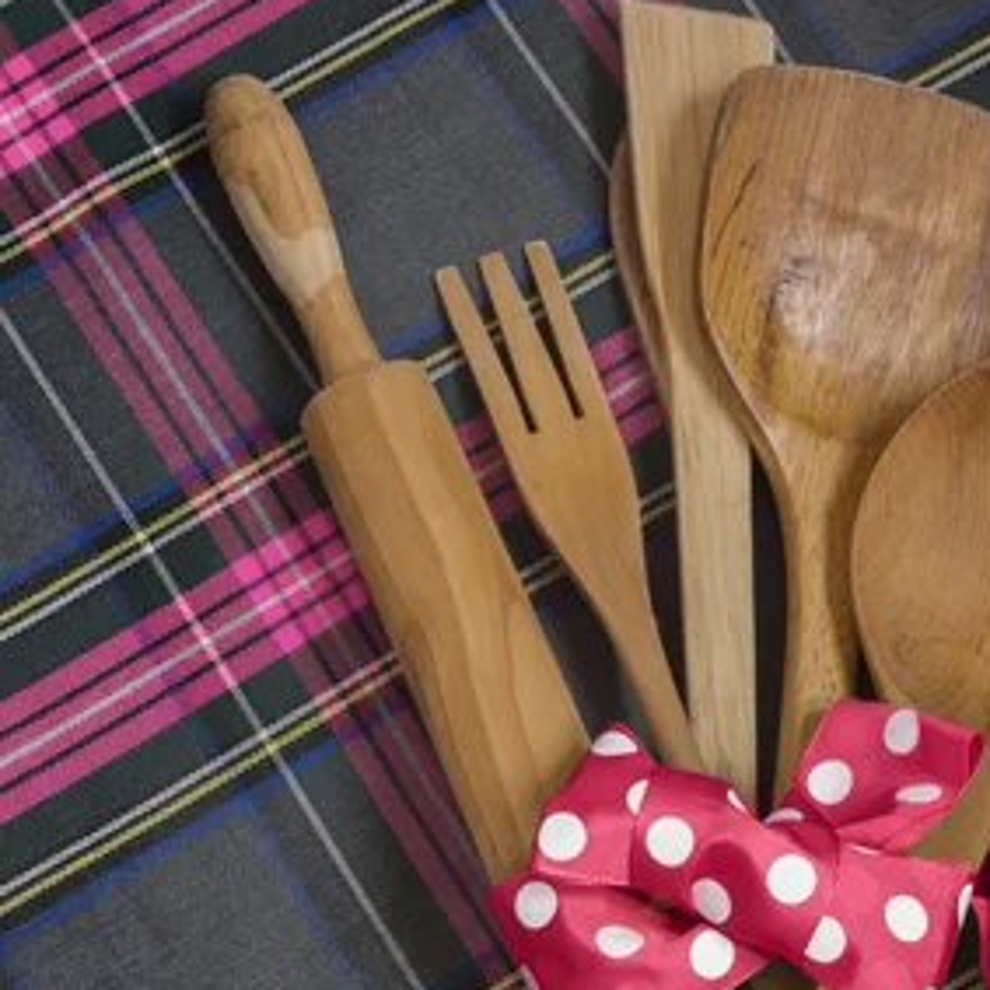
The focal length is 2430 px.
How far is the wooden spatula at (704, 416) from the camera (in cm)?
70.5
